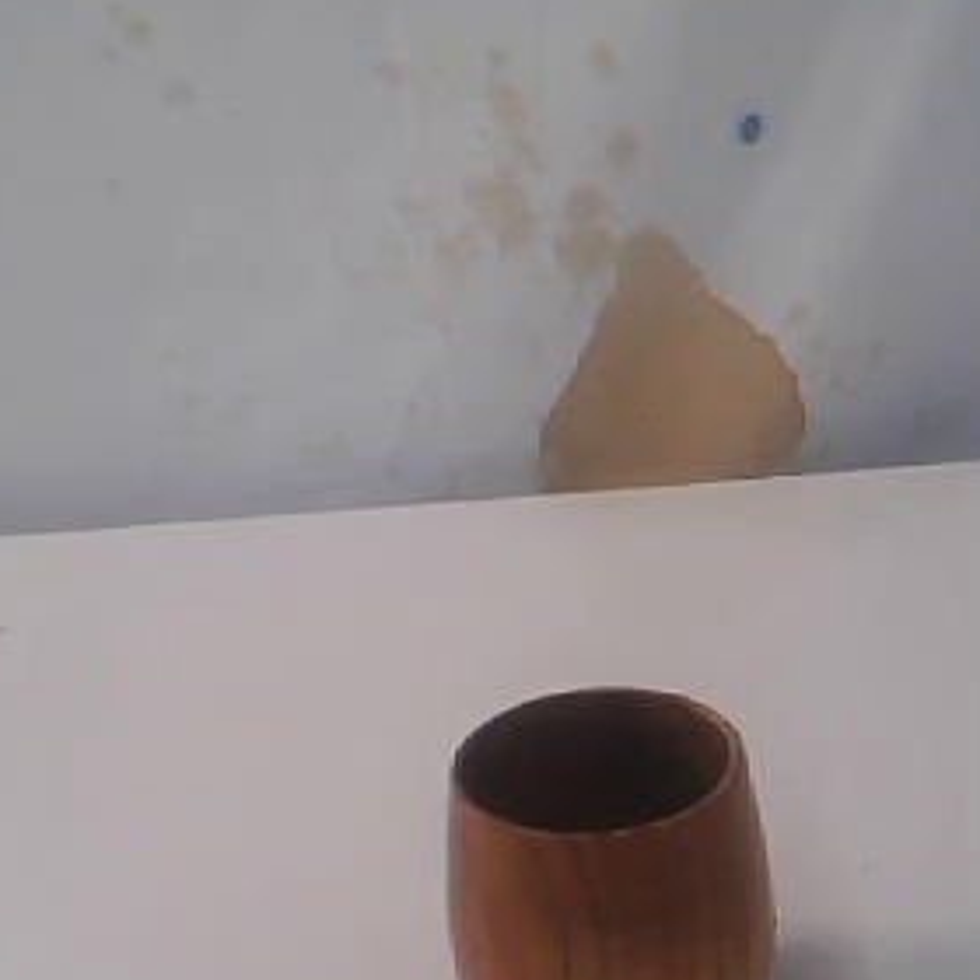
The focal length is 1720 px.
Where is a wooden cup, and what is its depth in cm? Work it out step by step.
Position in the image: (610, 887)
Endpoints: (450, 914), (766, 874)
Size in the image = sqrt((766 - 450)^2 + (914 - 874)^2) = 319 px
Real size: about 7.1 cm
Depth = focal length * real size / size in the image = 1720 * 7.1 / 319 = 38.3 cm
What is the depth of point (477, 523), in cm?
70.9
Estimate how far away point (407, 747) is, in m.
0.556
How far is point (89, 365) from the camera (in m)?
0.730
